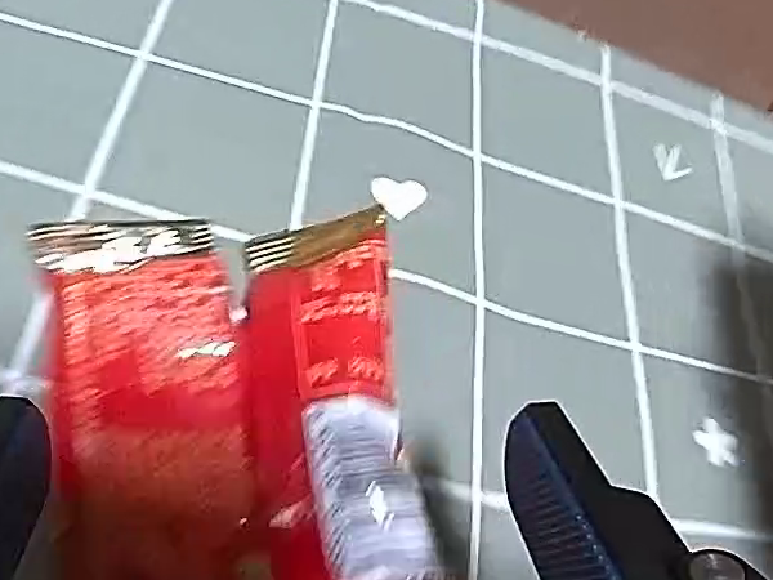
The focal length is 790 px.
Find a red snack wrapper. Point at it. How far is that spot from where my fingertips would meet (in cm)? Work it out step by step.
Where the fingertips would meet: pixel (272, 403), depth ≈ 13.1 cm
Red snack wrapper: pixel (338, 498), depth ≈ 12.4 cm
Ahead = object depth − fingertip depth = 12.4 − 13.1 = -0.7 cm
Right of the fingertips ≈ 1.1 cm
Down from the fingertips ≈ 1.5 cm
Distance = √(ahead² + right² + down²) = √((-0.7)² + 1.1² + 1.5²) = 2.0 cm
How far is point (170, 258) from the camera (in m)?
0.16
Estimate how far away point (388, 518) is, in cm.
12.2
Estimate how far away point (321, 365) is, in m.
0.14
